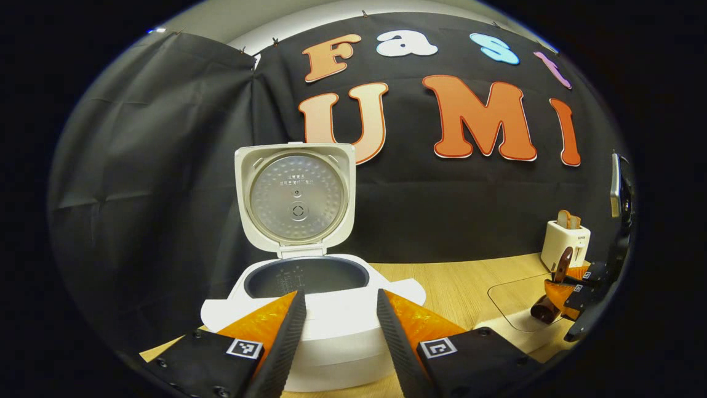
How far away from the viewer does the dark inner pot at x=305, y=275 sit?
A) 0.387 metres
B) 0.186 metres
A)

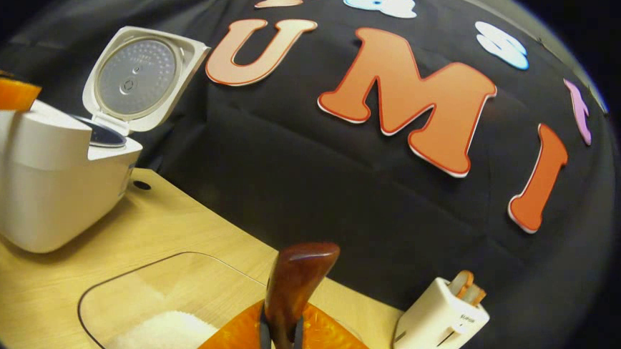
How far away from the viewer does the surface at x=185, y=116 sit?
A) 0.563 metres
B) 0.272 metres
A)

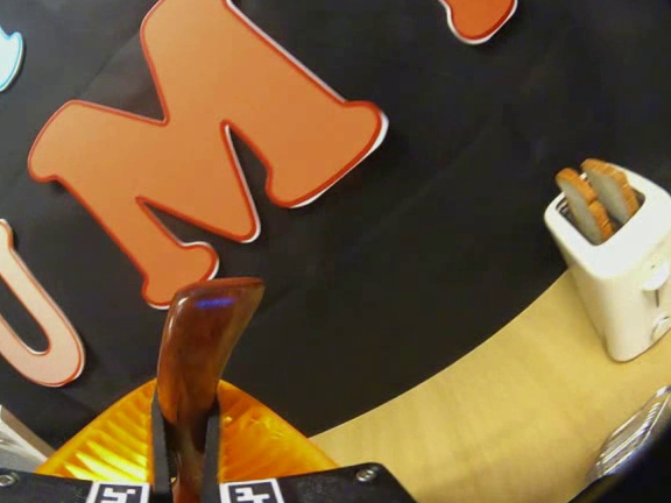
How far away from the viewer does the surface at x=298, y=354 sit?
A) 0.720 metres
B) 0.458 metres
B)

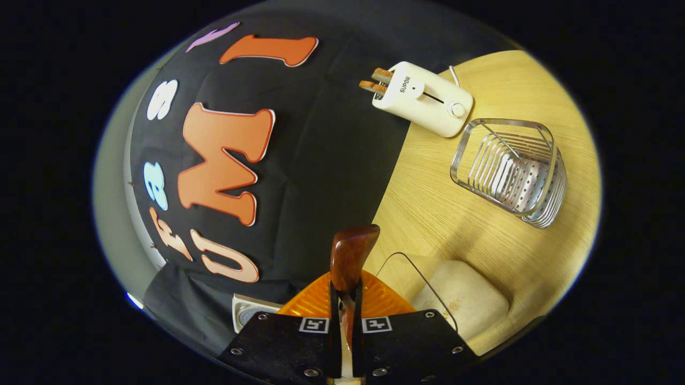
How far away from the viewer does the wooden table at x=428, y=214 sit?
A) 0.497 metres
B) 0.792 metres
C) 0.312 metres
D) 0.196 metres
C)

